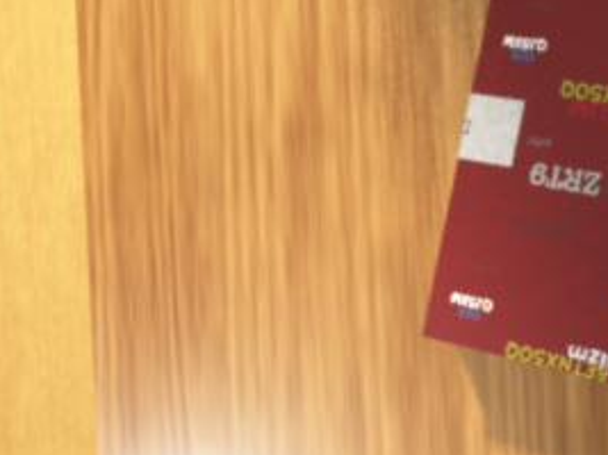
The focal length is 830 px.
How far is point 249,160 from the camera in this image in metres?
0.269

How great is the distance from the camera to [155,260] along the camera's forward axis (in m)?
0.283

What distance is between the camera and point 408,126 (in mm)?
246

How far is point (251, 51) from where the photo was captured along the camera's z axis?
270 millimetres

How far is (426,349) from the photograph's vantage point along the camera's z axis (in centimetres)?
24.0

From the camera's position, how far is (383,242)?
0.248 meters

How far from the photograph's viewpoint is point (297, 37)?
263 millimetres
